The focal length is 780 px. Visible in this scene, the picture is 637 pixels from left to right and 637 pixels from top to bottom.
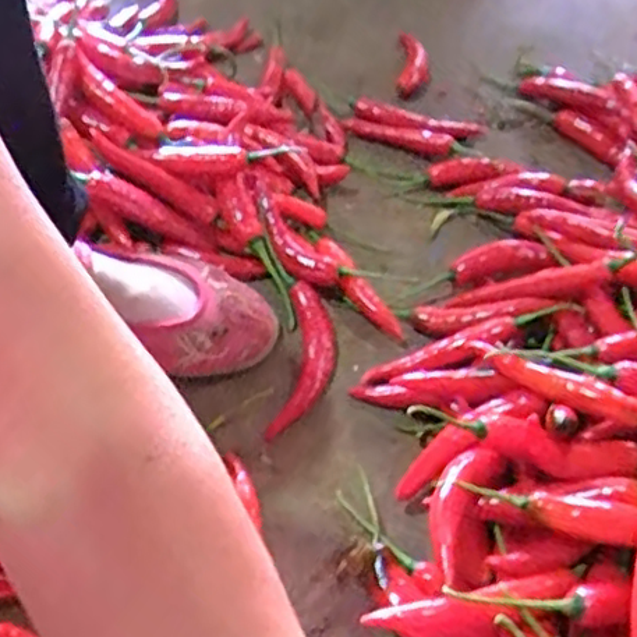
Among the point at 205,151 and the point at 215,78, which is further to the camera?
the point at 215,78

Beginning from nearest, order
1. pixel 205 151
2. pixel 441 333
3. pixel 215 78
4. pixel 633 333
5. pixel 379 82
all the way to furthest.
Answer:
pixel 633 333 → pixel 441 333 → pixel 205 151 → pixel 215 78 → pixel 379 82

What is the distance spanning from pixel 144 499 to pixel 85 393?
0.106ft

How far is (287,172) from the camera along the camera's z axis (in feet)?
2.14

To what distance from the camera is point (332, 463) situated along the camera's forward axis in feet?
1.68

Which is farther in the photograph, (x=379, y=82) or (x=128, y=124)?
(x=379, y=82)

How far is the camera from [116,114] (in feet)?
2.06

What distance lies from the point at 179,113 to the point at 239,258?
150mm

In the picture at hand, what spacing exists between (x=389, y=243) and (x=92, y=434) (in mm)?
444

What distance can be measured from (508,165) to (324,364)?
0.845ft

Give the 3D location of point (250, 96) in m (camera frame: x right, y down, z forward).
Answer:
(-0.062, -0.200, 0.697)

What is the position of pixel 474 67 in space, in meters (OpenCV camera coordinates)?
(0.161, -0.259, 0.793)

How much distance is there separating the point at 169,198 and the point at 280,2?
1.306ft

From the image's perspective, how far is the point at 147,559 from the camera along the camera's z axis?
206mm

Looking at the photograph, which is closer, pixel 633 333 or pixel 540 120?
pixel 633 333

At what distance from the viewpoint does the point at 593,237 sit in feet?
1.87

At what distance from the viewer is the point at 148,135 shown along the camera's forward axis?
0.63 meters

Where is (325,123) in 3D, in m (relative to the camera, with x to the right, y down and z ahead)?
(0.006, -0.176, 0.697)

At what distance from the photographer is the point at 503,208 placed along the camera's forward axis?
24.77 inches

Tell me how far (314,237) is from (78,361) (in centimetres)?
41.8

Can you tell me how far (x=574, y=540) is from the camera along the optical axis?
1.388 ft

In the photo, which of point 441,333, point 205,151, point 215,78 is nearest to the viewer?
point 441,333

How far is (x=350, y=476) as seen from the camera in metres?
0.50
